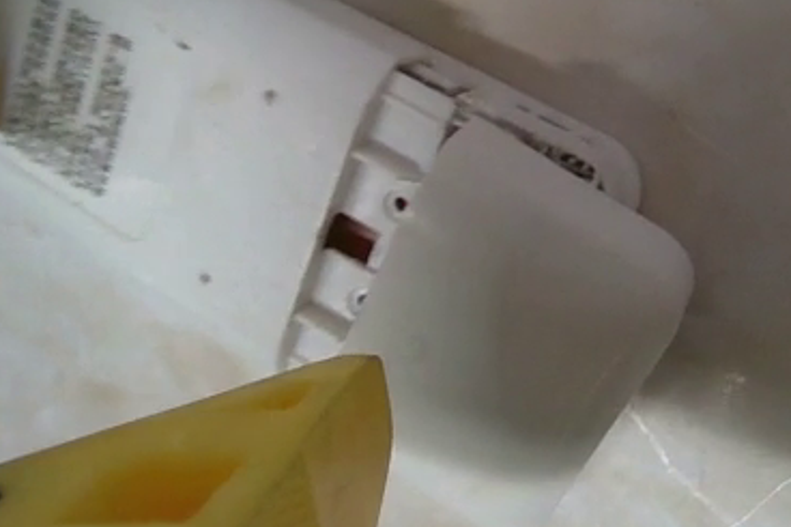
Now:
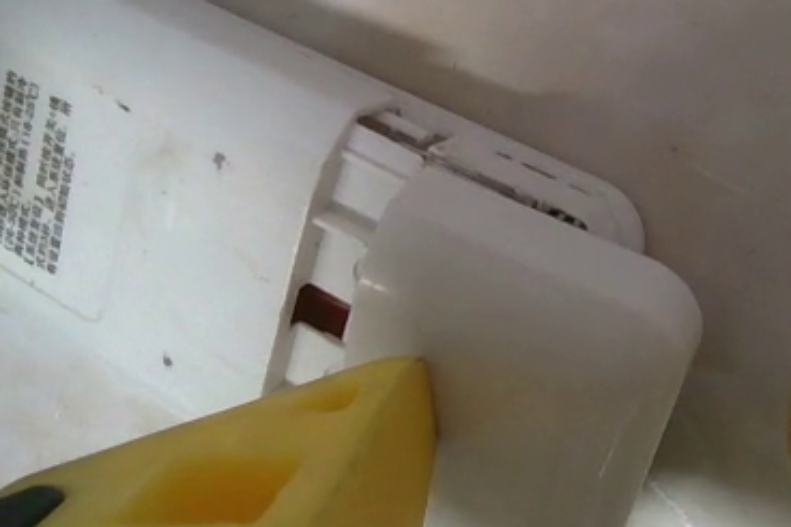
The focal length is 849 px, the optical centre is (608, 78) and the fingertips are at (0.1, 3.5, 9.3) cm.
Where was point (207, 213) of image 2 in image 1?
[255, 144]
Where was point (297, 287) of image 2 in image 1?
[332, 214]
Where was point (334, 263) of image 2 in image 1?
[367, 193]
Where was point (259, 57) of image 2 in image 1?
[309, 8]
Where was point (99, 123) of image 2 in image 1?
[158, 59]
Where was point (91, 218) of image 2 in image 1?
[142, 145]
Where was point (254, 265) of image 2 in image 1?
[296, 193]
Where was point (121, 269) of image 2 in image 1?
[167, 193]
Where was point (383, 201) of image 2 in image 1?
[420, 141]
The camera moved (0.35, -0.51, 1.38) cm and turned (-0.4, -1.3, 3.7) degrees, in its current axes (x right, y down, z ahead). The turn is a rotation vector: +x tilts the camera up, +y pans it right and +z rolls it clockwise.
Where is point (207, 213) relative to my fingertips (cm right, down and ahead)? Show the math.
Match in image 1: (255, 144)
Lens distortion: small
Without the rotation = (255, 144) rotated by (0.4, 1.3, -3.7) degrees = (282, 159)
Shift in x = 282 - 207 = 75 px
Pixels from centre = 282 - 608 = -326 px
Depth = (focal length * move right - pixels from centre * move ahead) / shift = (849 * 0.35 - (-326) * 1.38) / 75 = (297.15 - (-449.88)) / 75 = 747.03 / 75 = 10.0 cm
Right of the camera = (x - centre x) * depth / focal length = (207 - 608) * 10.0 / 849 = -4.7 cm
Down from the camera = (y - centre y) * depth / focal length = (213 - 78) * 10.0 / 849 = 1.6 cm
Offset = (right, down, depth) - fingertips = (-4.7, 1.6, 10.0) - (0.1, 3.5, 9.3) = (-4.8, -1.9, 0.7) cm
Between the fingers? maybe
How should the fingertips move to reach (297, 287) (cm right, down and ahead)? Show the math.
Match in image 1: (332, 214)
Lens distortion: small
Without the rotation = (332, 214) rotated by (0.4, 1.3, -3.7) degrees = (362, 224)
Shift in x = 362 - 297 = 65 px
Pixels from centre = 362 - 608 = -246 px
Depth = (focal length * move right - pixels from centre * move ahead) / shift = (849 * 0.35 - (-246) * 1.38) / 65 = (297.15 - (-339.48)) / 65 = 636.63 / 65 = 9.8 cm
Right of the camera = (x - centre x) * depth / focal length = (297 - 608) * 9.8 / 849 = -3.6 cm
Down from the camera = (y - centre y) * depth / focal length = (287 - 78) * 9.8 / 849 = 2.4 cm
Offset = (right, down, depth) - fingertips = (-3.6, 2.4, 9.8) - (0.1, 3.5, 9.3) = (-3.7, -1.1, 0.5) cm
Between the fingers? maybe
